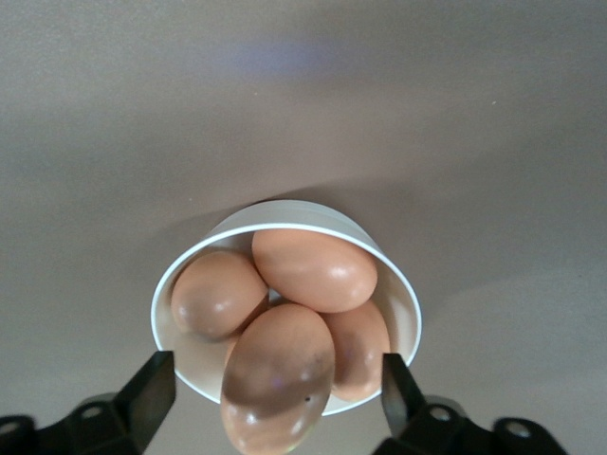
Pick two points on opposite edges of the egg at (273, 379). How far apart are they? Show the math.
True size: about 4.5 cm
Endpoints: (223, 379), (333, 379)
Apparent size = 333 - 223 = 110 px
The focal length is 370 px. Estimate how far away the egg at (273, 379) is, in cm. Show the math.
Depth = focal length * true size / apparent size = 370 * 4.5 / 110 = 15.1 cm
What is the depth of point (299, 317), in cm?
15.3
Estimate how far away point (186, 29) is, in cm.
14.5
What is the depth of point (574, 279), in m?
0.207
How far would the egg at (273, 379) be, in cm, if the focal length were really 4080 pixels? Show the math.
Depth = focal length * true size / apparent size = 4080 * 4.5 / 110 = 166.9 cm
